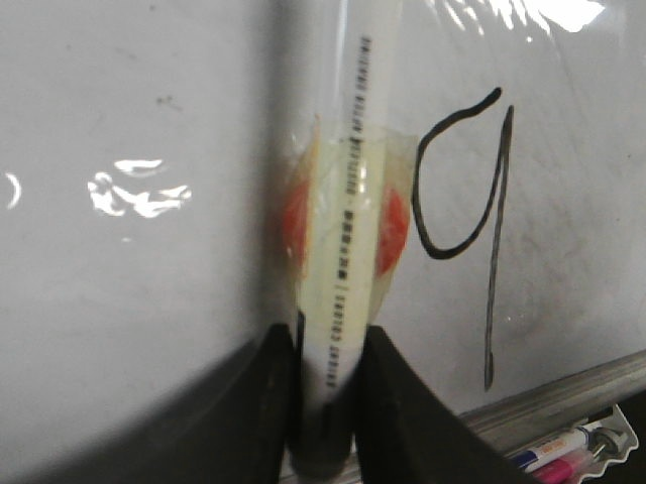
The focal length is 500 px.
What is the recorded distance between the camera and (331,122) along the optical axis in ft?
0.315

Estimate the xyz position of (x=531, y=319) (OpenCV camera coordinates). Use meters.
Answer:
(0.081, 0.038, 0.196)

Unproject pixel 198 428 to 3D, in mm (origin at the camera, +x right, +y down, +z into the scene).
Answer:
(-18, 30, 73)

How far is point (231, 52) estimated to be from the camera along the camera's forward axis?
0.111 meters

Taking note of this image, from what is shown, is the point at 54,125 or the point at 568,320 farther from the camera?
the point at 568,320

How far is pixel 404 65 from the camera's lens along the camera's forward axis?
140 millimetres

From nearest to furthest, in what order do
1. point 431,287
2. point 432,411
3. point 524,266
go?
point 432,411, point 431,287, point 524,266

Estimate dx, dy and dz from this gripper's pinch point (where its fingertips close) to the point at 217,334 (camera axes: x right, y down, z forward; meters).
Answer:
(-0.025, -0.006, 0.003)

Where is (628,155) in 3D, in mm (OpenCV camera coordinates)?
(135, -29, 222)

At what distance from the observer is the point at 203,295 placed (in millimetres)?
116

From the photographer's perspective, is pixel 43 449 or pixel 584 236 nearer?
pixel 43 449

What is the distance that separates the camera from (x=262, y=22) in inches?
4.50

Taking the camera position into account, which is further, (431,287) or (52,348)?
(431,287)

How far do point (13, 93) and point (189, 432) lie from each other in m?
0.067

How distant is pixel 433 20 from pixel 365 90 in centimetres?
6.3

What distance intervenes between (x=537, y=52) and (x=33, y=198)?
0.160 meters

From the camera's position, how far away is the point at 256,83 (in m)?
0.115

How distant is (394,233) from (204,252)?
4.4 centimetres

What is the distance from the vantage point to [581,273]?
0.214 m

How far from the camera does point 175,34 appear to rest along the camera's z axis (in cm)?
10.4

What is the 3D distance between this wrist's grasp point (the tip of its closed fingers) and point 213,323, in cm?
2.7

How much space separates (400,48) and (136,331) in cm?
9.9

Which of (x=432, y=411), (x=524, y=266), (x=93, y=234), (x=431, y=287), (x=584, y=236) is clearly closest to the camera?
(x=432, y=411)

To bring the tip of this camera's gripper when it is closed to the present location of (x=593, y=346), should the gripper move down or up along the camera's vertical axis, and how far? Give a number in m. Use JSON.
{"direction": "down", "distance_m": 0.024}

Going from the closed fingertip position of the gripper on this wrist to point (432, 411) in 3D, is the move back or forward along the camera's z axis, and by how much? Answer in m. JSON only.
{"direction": "back", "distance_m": 0.036}

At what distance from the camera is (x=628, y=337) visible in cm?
25.0

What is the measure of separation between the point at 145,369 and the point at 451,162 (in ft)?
0.346
